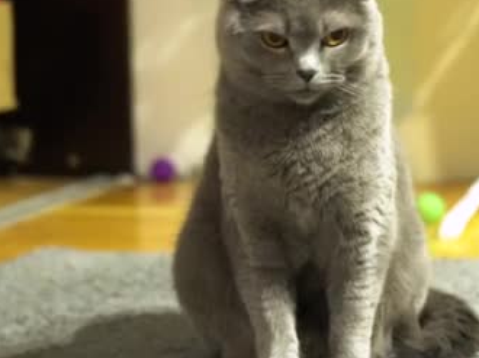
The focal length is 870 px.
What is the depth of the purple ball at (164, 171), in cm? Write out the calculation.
Opposite edges: (148, 170), (176, 170)
Physical size ~ 8.5 cm
Size in pixels = 176 - 148 = 28 px
Distance from the camera = focal length * physical size / size in pixels = 870 * 8.5 / 28 = 264.1 cm
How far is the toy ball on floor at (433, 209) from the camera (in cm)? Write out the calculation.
Opposite edges: (431, 191), (431, 224)
Physical size ~ 7.8 cm
Size in pixels = 224 - 191 = 33 px
Distance from the camera = focal length * physical size / size in pixels = 870 * 7.8 / 33 = 205.6 cm
